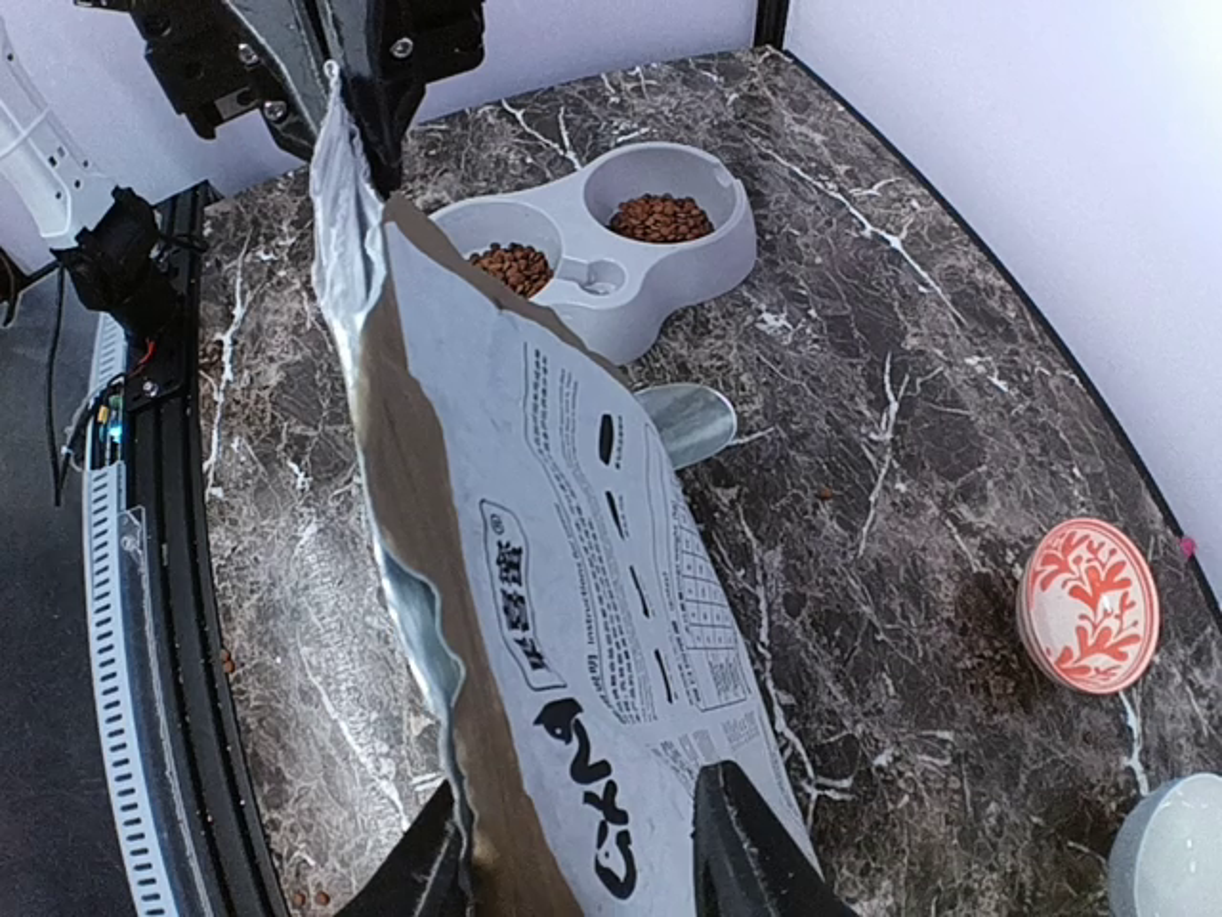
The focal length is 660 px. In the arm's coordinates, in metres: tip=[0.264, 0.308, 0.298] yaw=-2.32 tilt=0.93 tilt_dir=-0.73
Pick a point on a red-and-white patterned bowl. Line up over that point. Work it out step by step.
Red-and-white patterned bowl: at (1089, 597)
Going straight down, the gripper lands at: (597, 790)
Offset right in the picture ~ 0.334 m
Offset up in the picture ~ 0.083 m
Picture right, in the arm's axes = (cos(yaw), sin(yaw)) = (cos(-2.32), sin(-2.32)) = (-0.681, -0.732)
Picture up, in the arm's axes = (-sin(yaw), cos(yaw)) = (0.732, -0.681)
Move = offset right * picture right + offset up * picture up = 0.334 * (-0.681, -0.732) + 0.083 * (0.732, -0.681) = (-0.167, -0.301) m
Target = tip + move = (0.264, 0.308) + (-0.167, -0.301) = (0.097, 0.007) m
Distance to move = sqrt((-0.167)**2 + (-0.301)**2) = 0.344 m
Lined up to begin with (within 0.02 m)? 0.344 >= 0.02, so no
